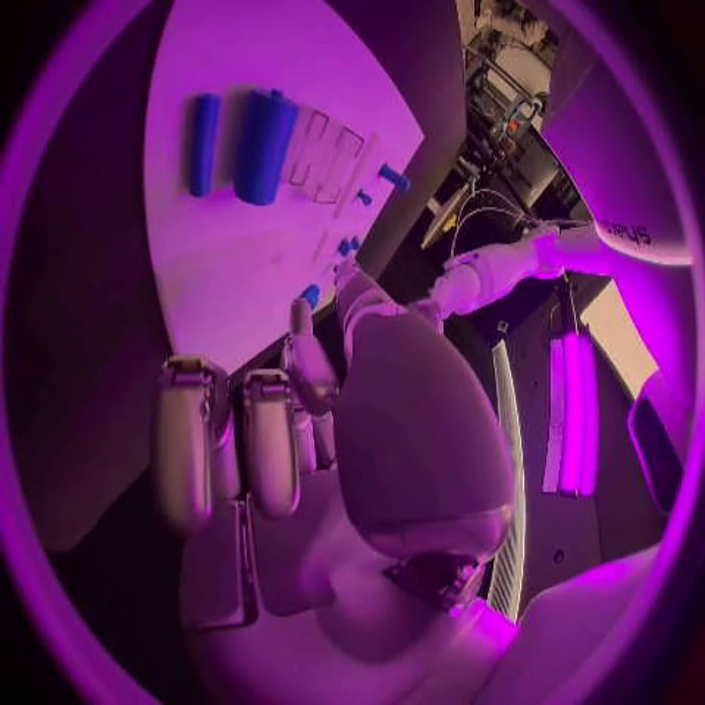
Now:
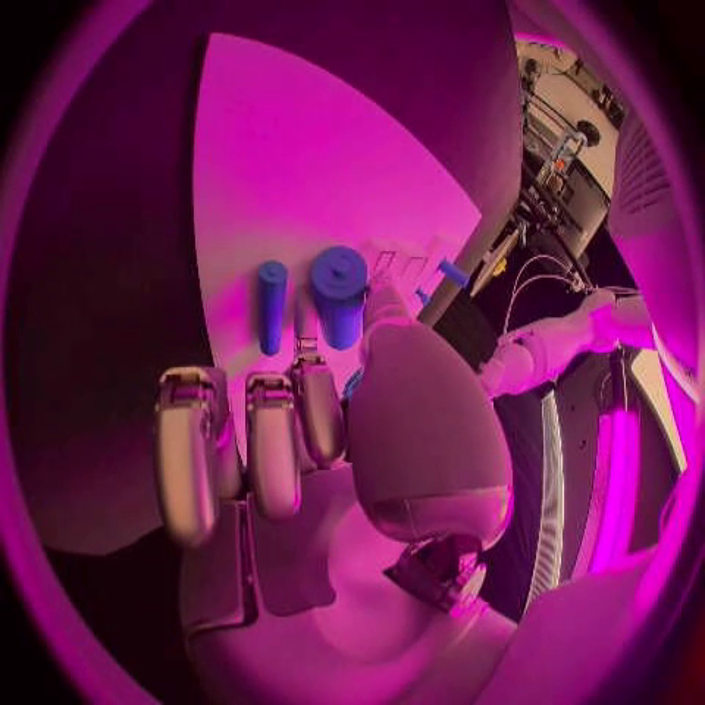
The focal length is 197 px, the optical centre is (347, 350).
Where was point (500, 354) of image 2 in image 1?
[446, 274]
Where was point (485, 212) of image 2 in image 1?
[428, 134]
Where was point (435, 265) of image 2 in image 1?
[376, 166]
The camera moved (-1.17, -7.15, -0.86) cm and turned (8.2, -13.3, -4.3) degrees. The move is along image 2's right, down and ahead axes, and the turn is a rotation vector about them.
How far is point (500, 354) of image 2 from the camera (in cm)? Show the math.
Same point in image 1: (446, 274)
Lens distortion: too large to triangulate
Depth by eye ≈ 35.7 cm
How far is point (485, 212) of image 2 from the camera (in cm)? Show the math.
Same point in image 1: (428, 134)
Lens distortion: too large to triangulate
Depth by eye ≈ 27.7 cm
